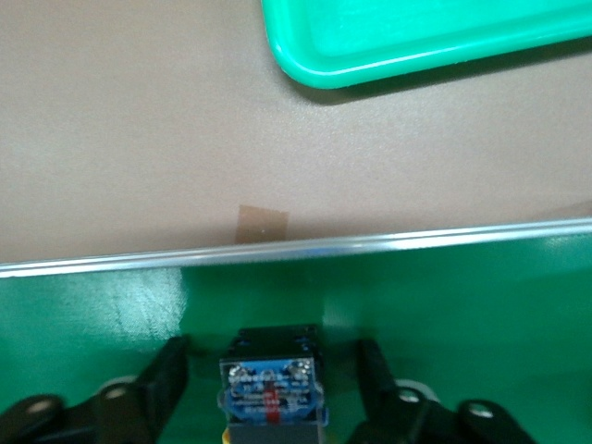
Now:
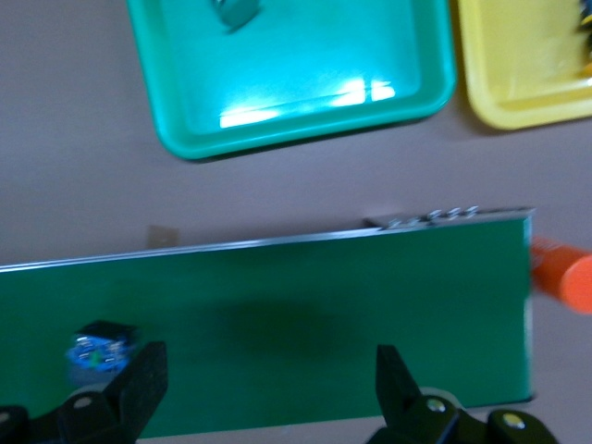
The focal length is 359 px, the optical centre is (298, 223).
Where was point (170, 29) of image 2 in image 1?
out of view
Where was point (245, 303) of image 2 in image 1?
[451, 349]
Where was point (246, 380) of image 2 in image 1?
out of view
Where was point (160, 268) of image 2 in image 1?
[290, 278]
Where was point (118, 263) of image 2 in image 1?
[212, 266]
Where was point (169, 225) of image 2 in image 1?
[273, 206]
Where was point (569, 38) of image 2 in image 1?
out of view
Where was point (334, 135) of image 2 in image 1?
[560, 53]
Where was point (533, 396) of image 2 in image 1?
out of view
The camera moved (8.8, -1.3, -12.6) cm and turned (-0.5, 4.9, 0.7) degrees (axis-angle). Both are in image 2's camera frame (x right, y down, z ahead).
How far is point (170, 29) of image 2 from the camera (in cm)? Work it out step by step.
Same point in image 1: out of view, so can't triangulate
Depth by eye ~ 30.9 cm
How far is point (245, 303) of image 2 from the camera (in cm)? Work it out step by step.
Same point in image 1: (451, 349)
Lens distortion: small
Without the rotation = (451, 349) rotated by (0.5, -4.9, -0.7) degrees = (417, 340)
Disparity in x = 417 - 245 = 172 px
Pixels from centre = 417 - 298 = 119 px
Depth = (focal length * move right - pixels from centre * move ahead) / disparity = (359 * 8.8 - 119 * (-12.6)) / 172 = (3159.2 - (-1499.4)) / 172 = 4658.6 / 172 = 27.1 cm
